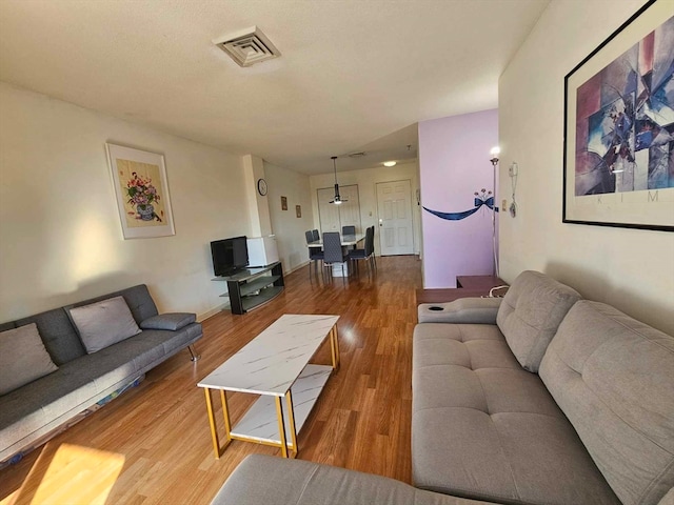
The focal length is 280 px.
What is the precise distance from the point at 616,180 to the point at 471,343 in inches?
40.1

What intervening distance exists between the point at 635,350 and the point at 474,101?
314 centimetres

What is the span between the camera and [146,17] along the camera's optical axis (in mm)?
1484

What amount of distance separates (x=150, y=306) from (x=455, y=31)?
335cm

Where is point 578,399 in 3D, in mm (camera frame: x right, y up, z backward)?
(779, -474, -896)

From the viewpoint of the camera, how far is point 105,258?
2596 mm

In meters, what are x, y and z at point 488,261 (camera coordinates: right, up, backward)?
(2.04, -0.12, -3.76)

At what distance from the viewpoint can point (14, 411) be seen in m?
1.46

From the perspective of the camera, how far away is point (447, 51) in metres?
2.05

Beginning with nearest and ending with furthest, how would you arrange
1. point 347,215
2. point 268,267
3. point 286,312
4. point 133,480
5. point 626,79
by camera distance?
point 626,79, point 133,480, point 286,312, point 268,267, point 347,215

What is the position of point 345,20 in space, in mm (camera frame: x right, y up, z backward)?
(53, 1367, -1637)

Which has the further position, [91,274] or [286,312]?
[286,312]

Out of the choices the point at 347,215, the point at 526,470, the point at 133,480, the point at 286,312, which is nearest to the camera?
the point at 526,470

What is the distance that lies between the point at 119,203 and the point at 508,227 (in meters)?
3.71

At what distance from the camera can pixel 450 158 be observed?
3676mm

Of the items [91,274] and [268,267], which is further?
[268,267]

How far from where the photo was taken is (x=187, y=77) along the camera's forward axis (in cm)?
210

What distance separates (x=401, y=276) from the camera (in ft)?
17.0

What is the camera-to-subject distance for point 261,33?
5.49ft

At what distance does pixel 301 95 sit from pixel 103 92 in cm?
160

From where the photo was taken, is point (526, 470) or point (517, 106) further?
point (517, 106)

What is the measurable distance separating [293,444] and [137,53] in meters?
2.52

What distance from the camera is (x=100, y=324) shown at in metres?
2.18
